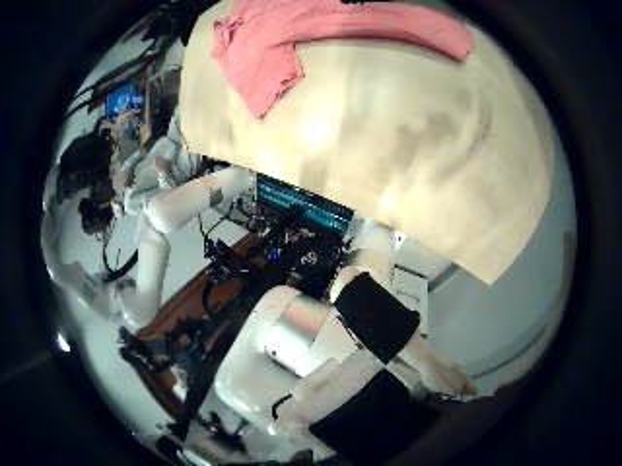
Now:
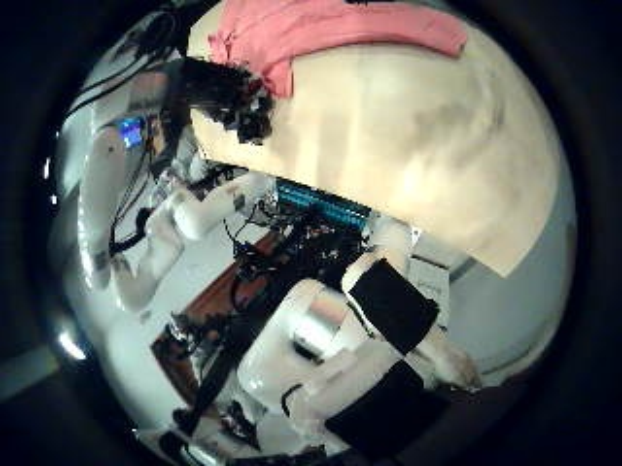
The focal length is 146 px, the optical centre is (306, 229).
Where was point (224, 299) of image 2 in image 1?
[197, 302]
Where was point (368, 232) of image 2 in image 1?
[350, 236]
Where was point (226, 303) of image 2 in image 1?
[199, 307]
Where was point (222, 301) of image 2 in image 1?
[196, 304]
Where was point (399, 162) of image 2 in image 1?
[387, 166]
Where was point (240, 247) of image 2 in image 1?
[211, 245]
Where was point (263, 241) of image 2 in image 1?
[240, 243]
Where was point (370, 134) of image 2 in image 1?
[360, 137]
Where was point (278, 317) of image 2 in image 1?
[250, 325]
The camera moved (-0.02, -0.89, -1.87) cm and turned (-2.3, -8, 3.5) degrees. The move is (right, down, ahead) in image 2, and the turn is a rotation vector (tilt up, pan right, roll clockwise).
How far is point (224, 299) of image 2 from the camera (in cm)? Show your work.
In image 1: (197, 302)
Lens distortion: too large to triangulate
Estimated depth ≈ 129.2 cm
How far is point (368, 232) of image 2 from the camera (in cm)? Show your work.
In image 1: (350, 236)
Lens distortion: small
Corrected for the turn = (350, 236) rotated by (2.3, 8, -3.5) degrees = (374, 227)
Disparity in x = 374 − 368 = 6 px, too small to triangulate
Estimated depth ≈ 39.3 cm
